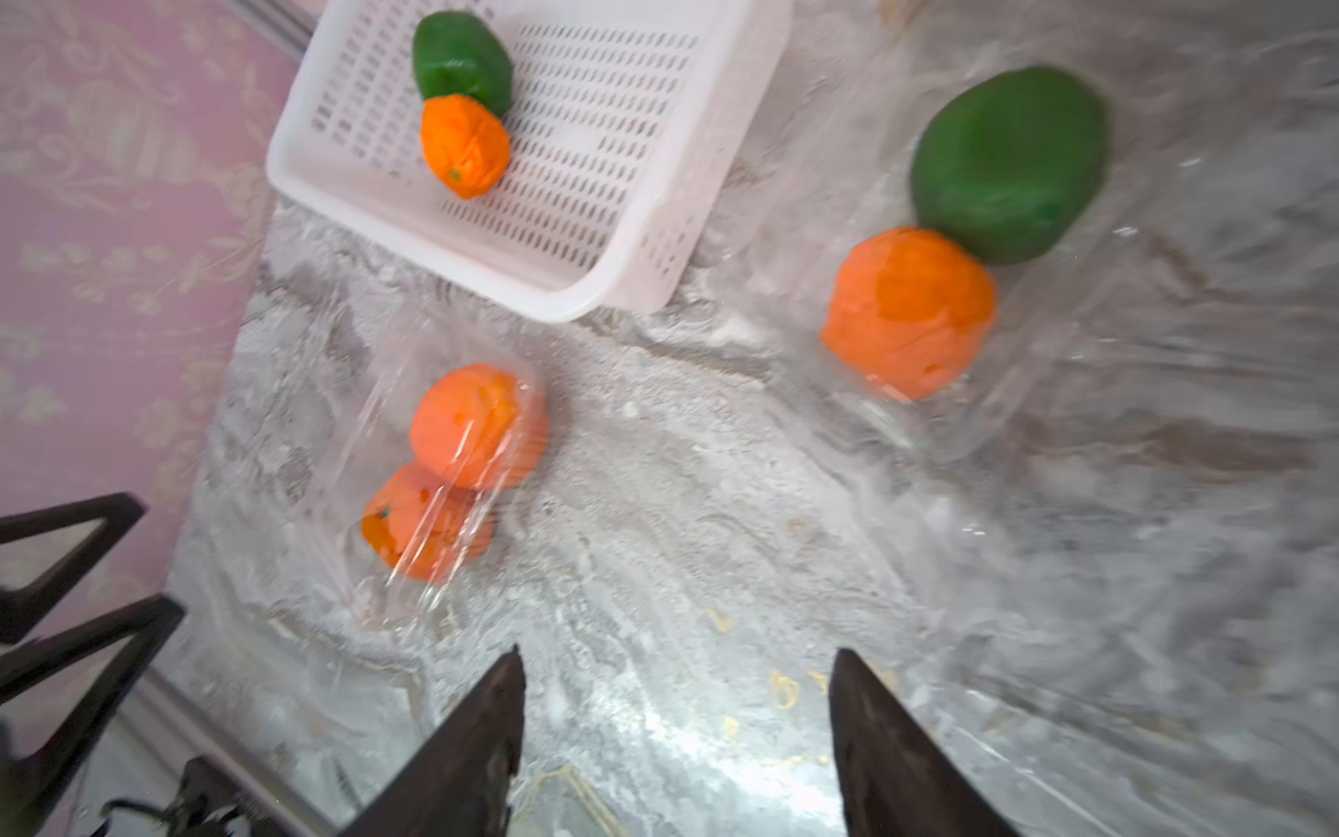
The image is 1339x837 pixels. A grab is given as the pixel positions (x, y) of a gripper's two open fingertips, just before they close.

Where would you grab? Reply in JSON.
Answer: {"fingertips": [[886, 210], [1053, 282]]}

